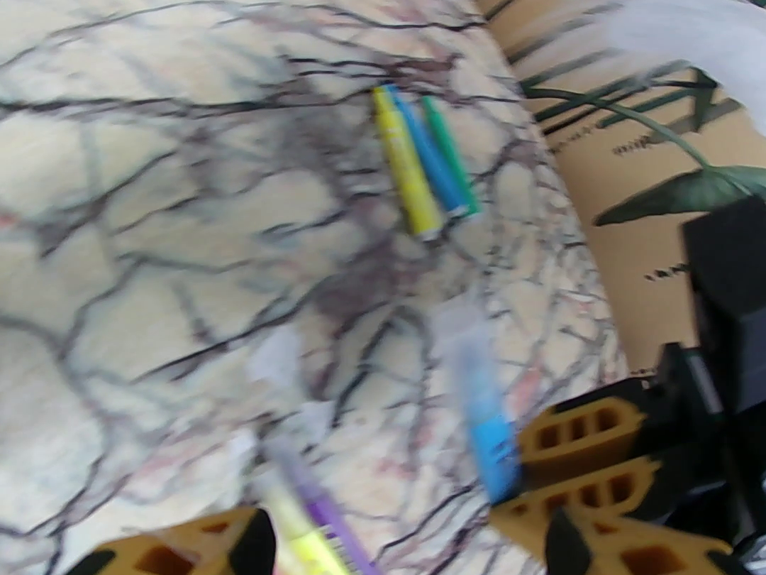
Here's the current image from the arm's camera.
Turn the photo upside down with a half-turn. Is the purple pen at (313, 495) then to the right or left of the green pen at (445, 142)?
right

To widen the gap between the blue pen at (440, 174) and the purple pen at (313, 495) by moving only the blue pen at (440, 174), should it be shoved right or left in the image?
right

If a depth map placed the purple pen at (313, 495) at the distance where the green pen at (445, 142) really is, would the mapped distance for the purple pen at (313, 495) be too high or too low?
too high

